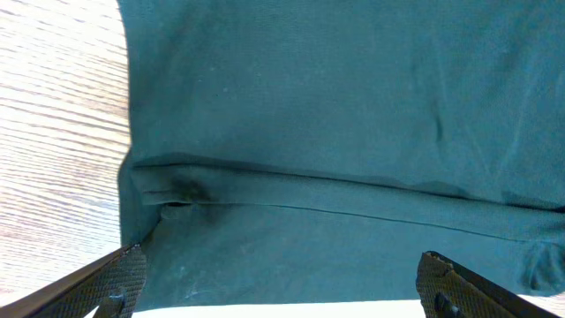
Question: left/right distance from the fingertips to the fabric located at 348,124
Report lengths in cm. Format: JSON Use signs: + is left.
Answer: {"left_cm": -5.7}

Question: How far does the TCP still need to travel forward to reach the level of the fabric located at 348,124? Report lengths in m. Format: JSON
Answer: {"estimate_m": 0.171}

